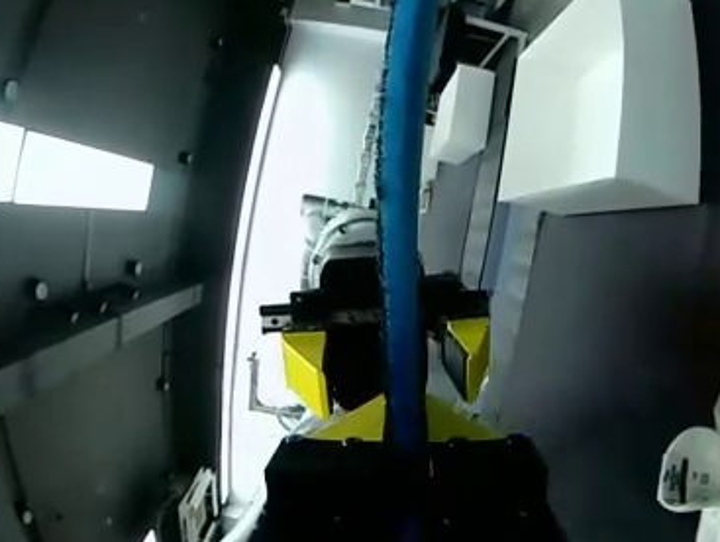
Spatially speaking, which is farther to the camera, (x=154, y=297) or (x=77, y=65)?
(x=154, y=297)

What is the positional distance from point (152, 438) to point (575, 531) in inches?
208.76

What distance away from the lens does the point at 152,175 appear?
90.76 inches

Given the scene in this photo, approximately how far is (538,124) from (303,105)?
4.53 m

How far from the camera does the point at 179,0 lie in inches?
122.99

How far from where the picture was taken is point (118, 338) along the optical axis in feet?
9.77

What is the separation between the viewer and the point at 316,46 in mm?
4622

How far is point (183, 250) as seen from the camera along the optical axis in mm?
4876

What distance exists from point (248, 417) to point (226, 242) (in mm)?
2303

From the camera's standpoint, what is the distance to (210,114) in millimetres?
4643

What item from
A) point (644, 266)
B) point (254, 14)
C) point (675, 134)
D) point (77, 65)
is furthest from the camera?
point (254, 14)

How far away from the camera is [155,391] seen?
4.63m

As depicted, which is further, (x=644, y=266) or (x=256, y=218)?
(x=256, y=218)

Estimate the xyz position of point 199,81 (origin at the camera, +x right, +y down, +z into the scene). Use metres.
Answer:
(-1.960, -2.178, 4.248)

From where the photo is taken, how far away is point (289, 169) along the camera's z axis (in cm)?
479.9

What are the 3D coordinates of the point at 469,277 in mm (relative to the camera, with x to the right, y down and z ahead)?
(364, 25, 1337)

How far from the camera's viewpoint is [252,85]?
4.60 metres

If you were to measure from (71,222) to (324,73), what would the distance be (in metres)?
3.40

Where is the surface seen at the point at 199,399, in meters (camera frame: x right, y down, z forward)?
(-2.207, 1.745, 5.121)

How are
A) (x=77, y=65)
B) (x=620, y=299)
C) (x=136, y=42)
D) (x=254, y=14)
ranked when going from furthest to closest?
(x=254, y=14) → (x=136, y=42) → (x=77, y=65) → (x=620, y=299)

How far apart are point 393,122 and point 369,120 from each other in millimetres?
4705

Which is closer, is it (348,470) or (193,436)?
(348,470)

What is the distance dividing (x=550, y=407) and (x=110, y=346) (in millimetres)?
3246
